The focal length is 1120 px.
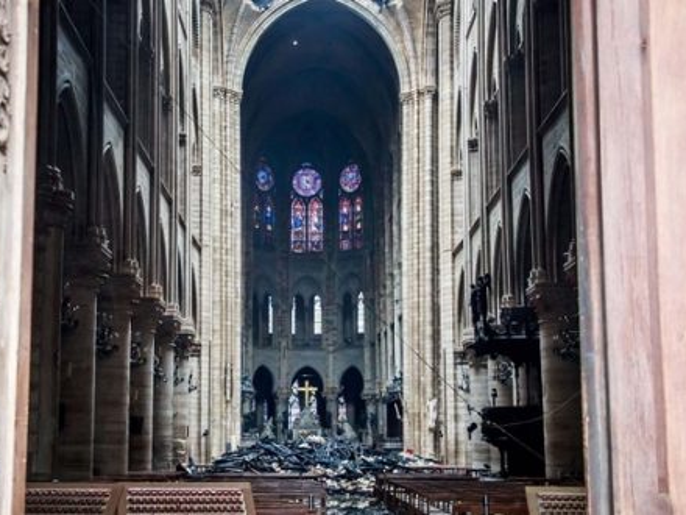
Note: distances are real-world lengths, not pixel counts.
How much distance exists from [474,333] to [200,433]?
42.0 feet

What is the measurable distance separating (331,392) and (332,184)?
41.5 ft

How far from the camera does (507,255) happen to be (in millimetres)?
25999

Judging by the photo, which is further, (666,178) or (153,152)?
(153,152)

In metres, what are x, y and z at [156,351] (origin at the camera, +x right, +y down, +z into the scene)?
(-4.75, 2.41, 28.36)

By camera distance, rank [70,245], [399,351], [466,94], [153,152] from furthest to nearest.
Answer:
[399,351]
[466,94]
[153,152]
[70,245]

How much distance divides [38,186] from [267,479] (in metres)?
7.96

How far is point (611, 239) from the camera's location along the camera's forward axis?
181 inches

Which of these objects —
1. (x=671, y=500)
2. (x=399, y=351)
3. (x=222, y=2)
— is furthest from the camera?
(x=399, y=351)

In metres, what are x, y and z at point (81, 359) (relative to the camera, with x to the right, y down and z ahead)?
(-4.37, 1.71, 18.52)

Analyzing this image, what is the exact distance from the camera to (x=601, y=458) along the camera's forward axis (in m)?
4.60

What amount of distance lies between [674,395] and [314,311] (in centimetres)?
6234

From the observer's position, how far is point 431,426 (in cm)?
3925

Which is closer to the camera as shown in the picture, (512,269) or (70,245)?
(70,245)

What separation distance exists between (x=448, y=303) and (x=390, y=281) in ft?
61.4

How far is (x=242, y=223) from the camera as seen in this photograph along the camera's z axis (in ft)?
194

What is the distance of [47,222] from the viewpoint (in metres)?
15.9

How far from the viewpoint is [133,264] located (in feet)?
70.4

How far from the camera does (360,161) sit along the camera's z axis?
217 ft

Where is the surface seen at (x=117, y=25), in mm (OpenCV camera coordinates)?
(-4421, -4546, 21773)

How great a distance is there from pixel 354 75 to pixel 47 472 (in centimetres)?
4140

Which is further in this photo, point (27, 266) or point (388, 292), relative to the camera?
point (388, 292)

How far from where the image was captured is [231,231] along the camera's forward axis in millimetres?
43471
